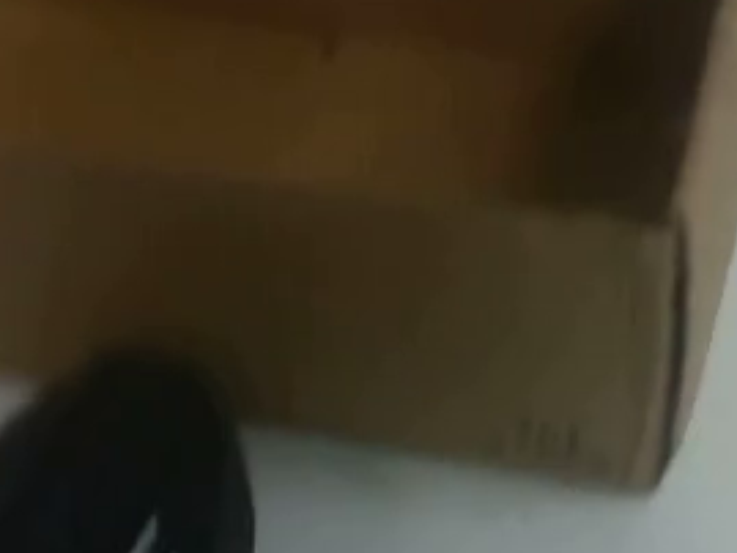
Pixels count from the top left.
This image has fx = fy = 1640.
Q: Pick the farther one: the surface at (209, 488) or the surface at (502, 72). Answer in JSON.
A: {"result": "surface at (502, 72)"}
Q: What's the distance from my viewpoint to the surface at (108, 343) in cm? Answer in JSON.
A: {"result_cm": 50.9}
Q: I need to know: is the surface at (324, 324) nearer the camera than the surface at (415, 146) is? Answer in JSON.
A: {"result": true}
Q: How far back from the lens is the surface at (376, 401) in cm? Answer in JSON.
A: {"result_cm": 48.9}
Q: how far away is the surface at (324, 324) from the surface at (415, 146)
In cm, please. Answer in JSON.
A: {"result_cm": 16.0}
